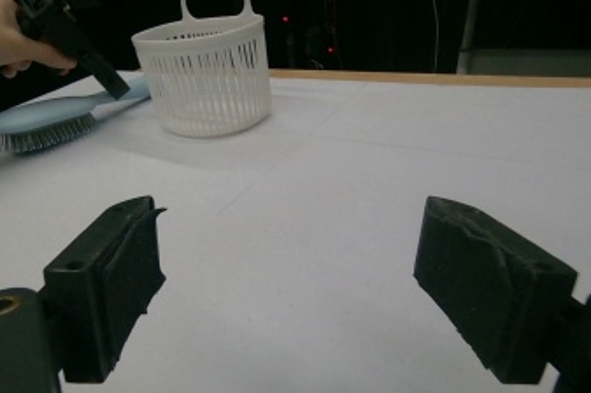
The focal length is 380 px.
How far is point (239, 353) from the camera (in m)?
0.172
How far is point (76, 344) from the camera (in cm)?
7.2
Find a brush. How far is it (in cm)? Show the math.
Location: (49, 120)
Endpoints: (63, 97), (73, 138)
Size in pixels = √((73 - 63)² + (138 - 97)²) = 42 px
Real size ≈ 4.5 cm
Depth = focal length · real size / size in pixels = 380 · 4.5 / 42 = 40.7 cm
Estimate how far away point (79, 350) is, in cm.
7.2
